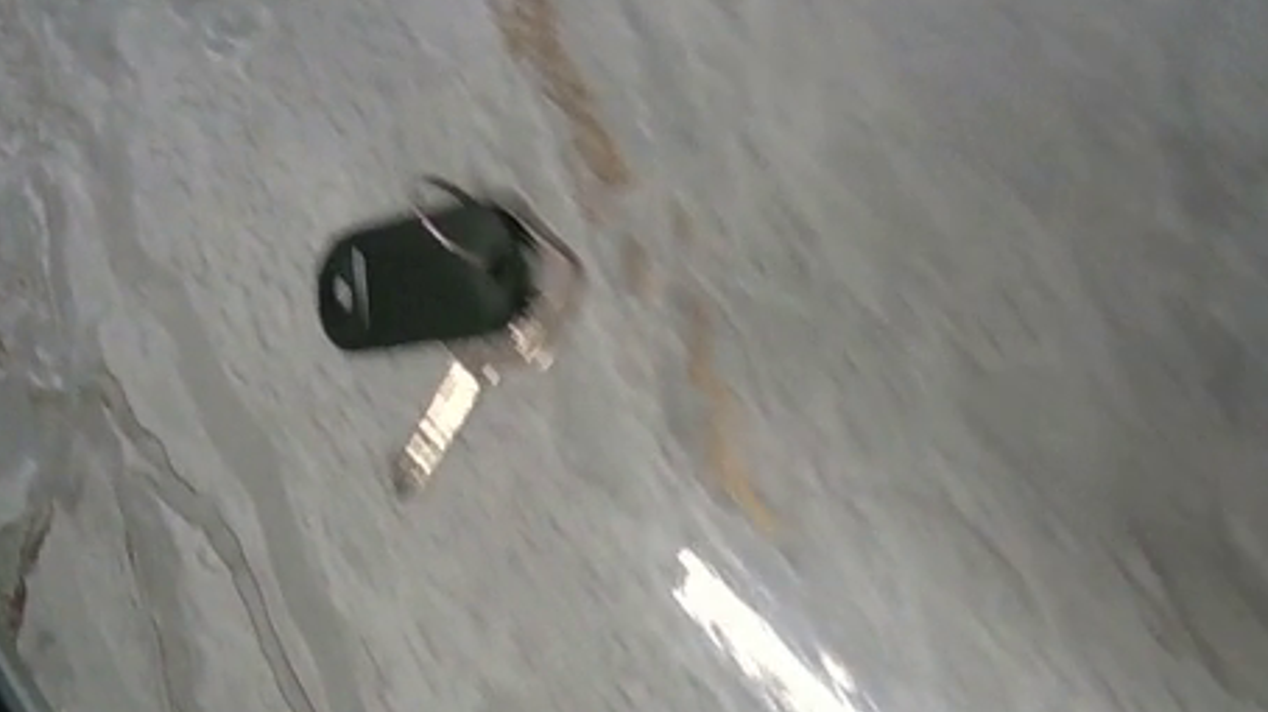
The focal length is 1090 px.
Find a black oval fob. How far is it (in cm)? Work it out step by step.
Position in the image: (403, 286)
Edges: (418, 215), (435, 342)
Size in pixels = √((435 − 418)² + (342 − 215)²) = 128 px
Physical size ≈ 2.1 cm
Distance from the camera = focal length × physical size ÷ size in pixels = 1090 × 2.1 ÷ 128 = 17.9 cm
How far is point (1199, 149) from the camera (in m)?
0.121
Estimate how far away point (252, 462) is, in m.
0.215
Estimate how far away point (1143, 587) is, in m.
0.128
